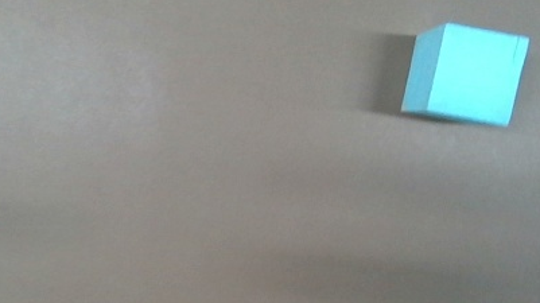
What's the depth of the light blue block @ x=465, y=68 in this frame?
Answer: 365 mm.
How wide does the light blue block @ x=465, y=68 measure?
Answer: 77 mm.
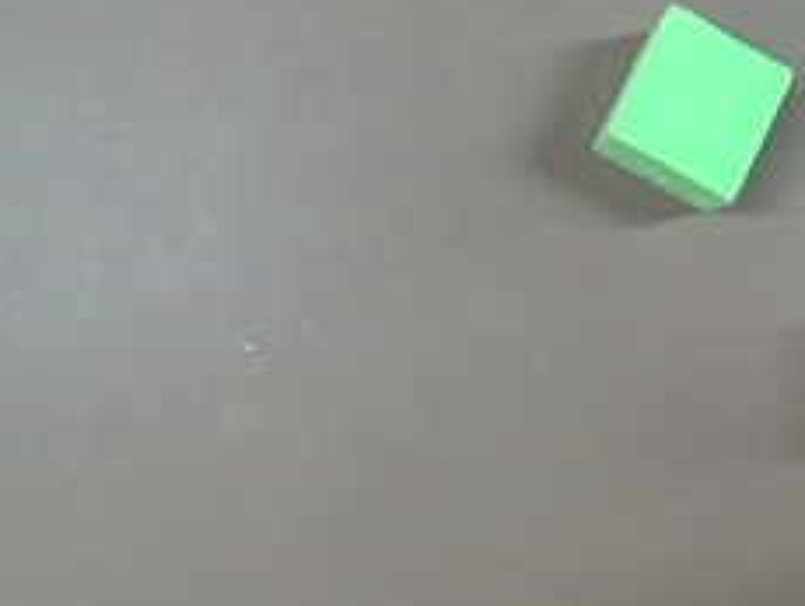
What's the depth of the green block @ x=701, y=92 in this frame?
Answer: 559 mm.
How wide does the green block @ x=701, y=92 measure?
Answer: 61 mm.
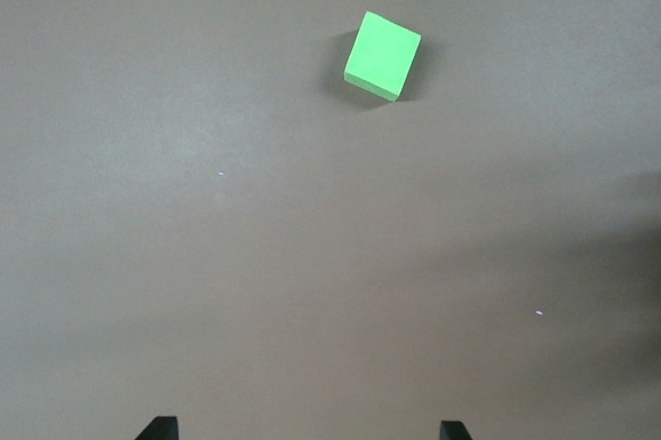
What's the depth of the green block @ x=383, y=53 in this frame?
Answer: 437 mm.
